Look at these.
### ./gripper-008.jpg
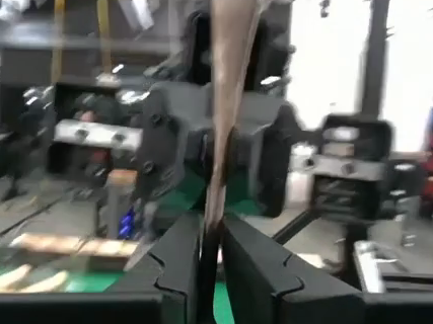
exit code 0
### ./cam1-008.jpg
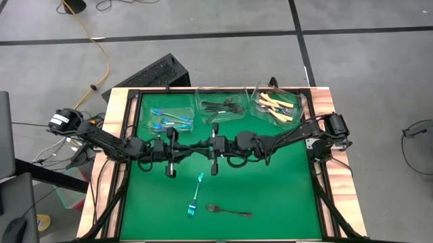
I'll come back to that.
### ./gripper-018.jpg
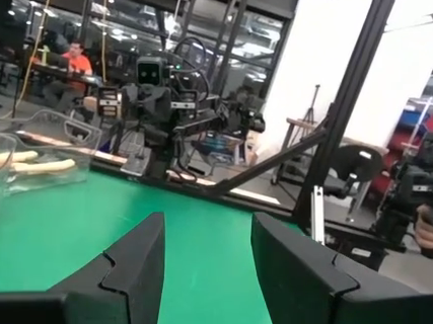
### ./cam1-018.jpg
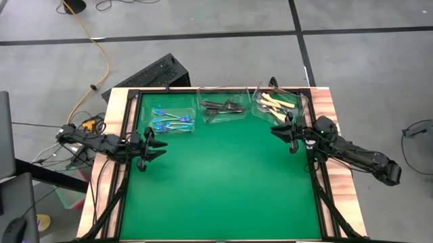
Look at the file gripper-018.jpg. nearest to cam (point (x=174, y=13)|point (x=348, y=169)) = point (x=348, y=169)
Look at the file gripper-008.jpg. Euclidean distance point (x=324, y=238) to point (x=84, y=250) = 297.8 cm
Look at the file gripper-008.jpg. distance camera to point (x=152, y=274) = 6.4 cm
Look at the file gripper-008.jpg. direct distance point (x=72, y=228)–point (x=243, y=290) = 338.7 cm
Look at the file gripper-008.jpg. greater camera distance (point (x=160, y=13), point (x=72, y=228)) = point (x=160, y=13)
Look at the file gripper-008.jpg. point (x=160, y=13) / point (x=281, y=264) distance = 431.3 cm
